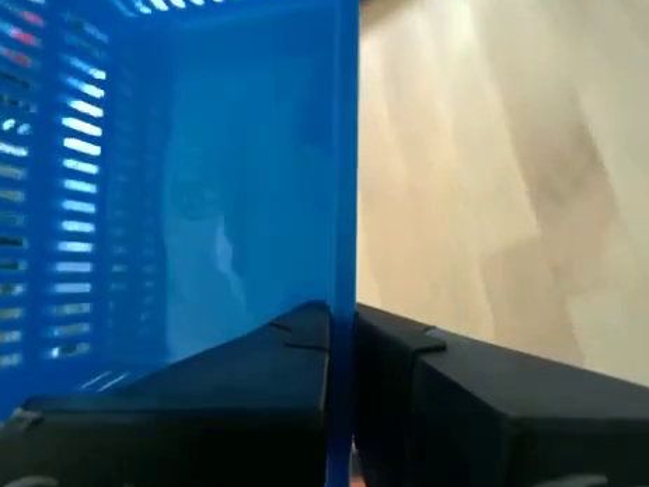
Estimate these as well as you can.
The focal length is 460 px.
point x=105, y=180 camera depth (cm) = 19.4
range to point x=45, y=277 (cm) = 17.0
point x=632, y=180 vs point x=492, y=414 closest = point x=492, y=414
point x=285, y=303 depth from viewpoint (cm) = 17.8
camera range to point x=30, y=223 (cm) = 16.7
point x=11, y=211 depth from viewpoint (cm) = 16.1
